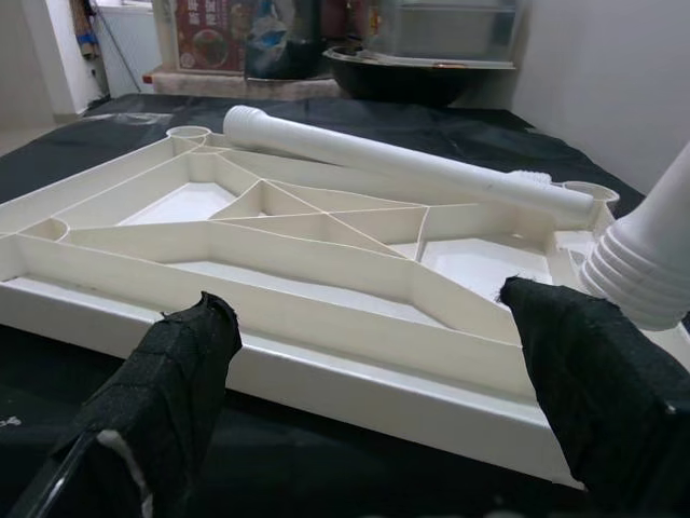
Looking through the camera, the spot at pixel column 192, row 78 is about 1086 millimetres away.
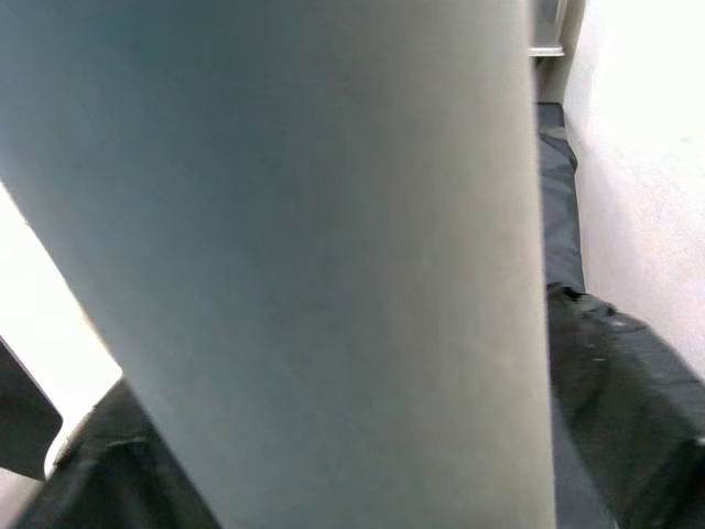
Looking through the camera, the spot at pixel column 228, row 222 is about 47 millimetres away.
